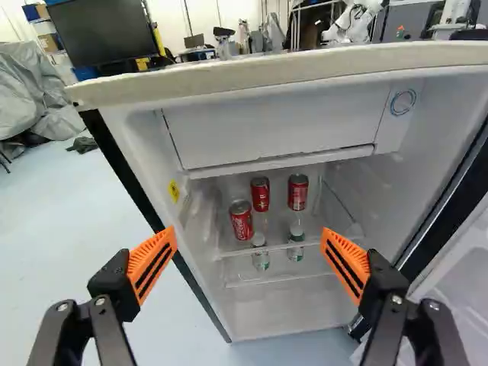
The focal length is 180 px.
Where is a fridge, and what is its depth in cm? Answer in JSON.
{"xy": [382, 122], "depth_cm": 29.5}
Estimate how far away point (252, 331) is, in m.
0.616
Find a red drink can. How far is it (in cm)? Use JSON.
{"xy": [239, 211], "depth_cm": 44.6}
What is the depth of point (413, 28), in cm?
221.7
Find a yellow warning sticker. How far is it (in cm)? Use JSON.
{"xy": [173, 190], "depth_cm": 28.7}
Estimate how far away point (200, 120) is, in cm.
26.3
